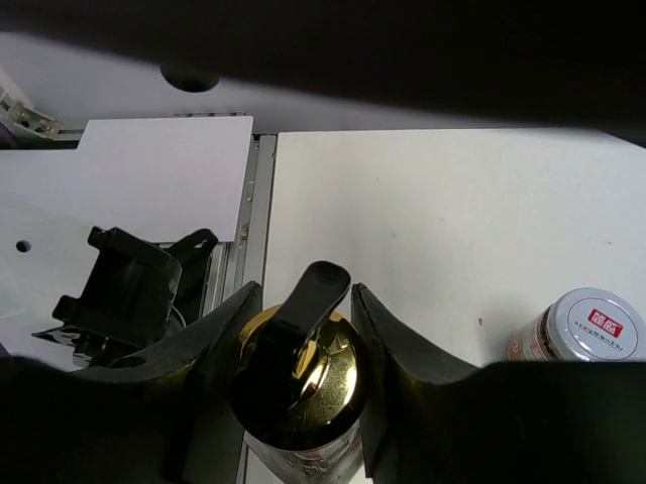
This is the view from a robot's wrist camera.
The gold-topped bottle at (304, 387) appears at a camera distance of 9 cm.
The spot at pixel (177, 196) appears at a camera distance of 45 cm.
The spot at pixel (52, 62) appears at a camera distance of 45 cm.
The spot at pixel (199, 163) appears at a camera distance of 47 cm.
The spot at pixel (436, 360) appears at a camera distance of 8 cm.
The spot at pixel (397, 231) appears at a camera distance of 42 cm.
